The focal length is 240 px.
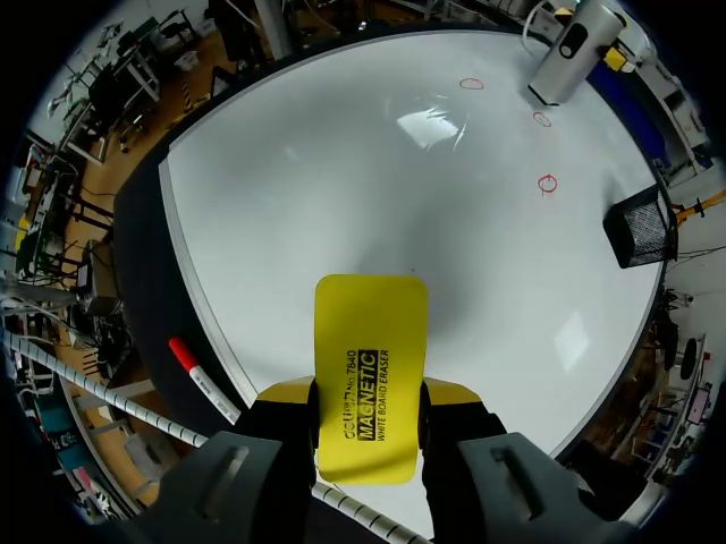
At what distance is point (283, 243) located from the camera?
0.182 m

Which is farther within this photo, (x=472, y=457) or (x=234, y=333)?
(x=234, y=333)

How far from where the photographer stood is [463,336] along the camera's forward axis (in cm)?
17.3

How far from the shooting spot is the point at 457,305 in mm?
176

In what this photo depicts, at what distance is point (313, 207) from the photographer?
0.609 ft

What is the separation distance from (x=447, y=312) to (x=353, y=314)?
0.345 feet

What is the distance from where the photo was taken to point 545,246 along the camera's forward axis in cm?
18.2

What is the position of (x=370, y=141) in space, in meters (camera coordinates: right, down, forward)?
(0.001, -0.124, 0.194)

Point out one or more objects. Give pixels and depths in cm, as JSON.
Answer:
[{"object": "eraser", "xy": [371, 329], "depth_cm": 9.4}]

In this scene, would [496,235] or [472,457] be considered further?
[496,235]

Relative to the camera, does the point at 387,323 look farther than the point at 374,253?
No

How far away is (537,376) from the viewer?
0.168 m

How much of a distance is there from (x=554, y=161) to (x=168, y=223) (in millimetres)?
442

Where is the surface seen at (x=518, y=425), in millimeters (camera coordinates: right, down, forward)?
(143, 141, 162)

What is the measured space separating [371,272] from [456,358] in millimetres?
95

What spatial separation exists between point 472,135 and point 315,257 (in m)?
0.196

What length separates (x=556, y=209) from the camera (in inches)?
7.35

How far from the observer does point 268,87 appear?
0.680ft
